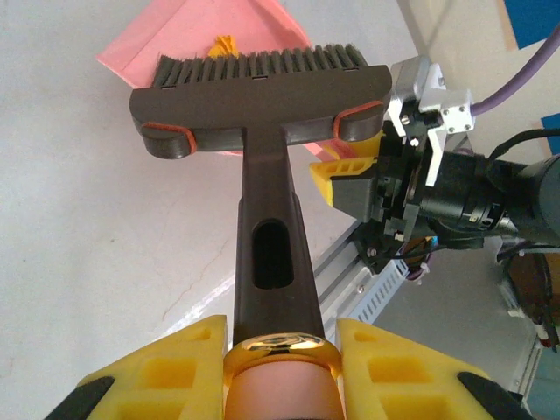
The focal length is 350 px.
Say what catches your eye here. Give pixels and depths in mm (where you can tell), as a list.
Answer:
- dark brush [262, 87]: 187 mm
- orange paper scrap [224, 44]
- pink dustpan [178, 35]

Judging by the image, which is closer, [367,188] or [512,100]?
[367,188]

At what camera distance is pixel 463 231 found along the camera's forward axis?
0.279 metres

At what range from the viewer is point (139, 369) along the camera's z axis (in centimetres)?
7.0

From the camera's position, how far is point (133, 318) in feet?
0.940

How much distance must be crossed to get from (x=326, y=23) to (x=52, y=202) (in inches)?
16.03

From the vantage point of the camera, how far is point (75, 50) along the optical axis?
0.282 m

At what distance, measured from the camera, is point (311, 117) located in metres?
0.166

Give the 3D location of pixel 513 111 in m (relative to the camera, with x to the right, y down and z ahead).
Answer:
(0.423, -0.178, 0.619)

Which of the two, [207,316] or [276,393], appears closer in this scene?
[276,393]

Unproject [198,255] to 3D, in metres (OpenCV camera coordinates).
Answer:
(-0.078, 0.044, 0.326)

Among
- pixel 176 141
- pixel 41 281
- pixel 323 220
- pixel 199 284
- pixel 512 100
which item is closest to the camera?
pixel 176 141

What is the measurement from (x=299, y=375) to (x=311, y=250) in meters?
0.341

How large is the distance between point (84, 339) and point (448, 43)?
2.353 ft

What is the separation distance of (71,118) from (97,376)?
0.267m

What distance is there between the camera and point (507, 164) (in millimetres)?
252

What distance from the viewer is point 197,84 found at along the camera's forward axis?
0.195 metres

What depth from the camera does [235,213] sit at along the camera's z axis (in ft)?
1.166
